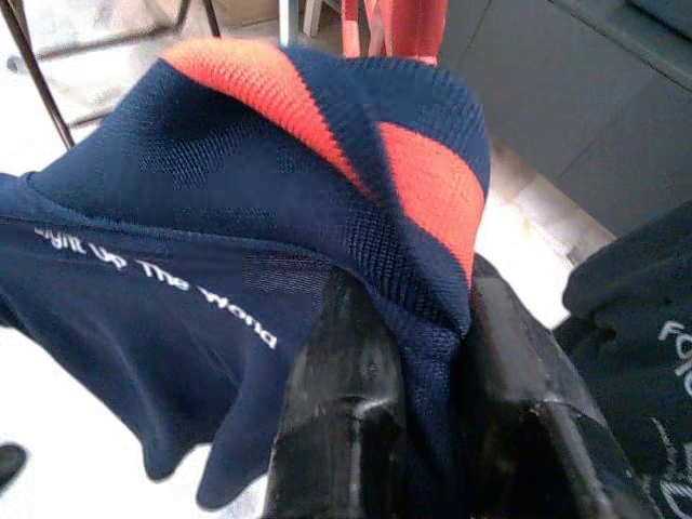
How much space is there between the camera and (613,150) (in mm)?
907

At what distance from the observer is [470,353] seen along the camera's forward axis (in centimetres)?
6.2

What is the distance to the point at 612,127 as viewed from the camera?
88.8 centimetres

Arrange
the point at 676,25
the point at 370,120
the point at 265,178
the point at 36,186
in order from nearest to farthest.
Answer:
the point at 370,120 < the point at 265,178 < the point at 36,186 < the point at 676,25

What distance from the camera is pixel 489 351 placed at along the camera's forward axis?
6.1cm

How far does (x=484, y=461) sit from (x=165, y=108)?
8.4cm

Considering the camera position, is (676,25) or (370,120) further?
(676,25)

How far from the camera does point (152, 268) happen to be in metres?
0.132

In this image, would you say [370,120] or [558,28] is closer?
[370,120]

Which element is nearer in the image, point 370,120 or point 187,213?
point 370,120

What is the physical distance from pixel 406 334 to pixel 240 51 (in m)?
0.050

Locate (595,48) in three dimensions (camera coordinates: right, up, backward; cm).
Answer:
(48.3, 39.9, -84.4)

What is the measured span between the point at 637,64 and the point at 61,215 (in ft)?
3.268

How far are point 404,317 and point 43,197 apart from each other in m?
0.126

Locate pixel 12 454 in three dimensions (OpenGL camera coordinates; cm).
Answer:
(-51.5, -31.0, -66.3)

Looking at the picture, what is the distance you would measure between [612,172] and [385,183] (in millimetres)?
1048

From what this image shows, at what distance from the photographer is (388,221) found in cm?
6.3

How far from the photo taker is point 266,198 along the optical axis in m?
0.087

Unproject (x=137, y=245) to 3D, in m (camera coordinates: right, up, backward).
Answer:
(-0.058, 0.002, -0.119)

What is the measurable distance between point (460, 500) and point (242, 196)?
0.222 feet

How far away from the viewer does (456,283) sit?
63mm

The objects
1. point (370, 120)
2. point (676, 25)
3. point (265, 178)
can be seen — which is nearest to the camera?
point (370, 120)

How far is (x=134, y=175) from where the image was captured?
0.102 metres
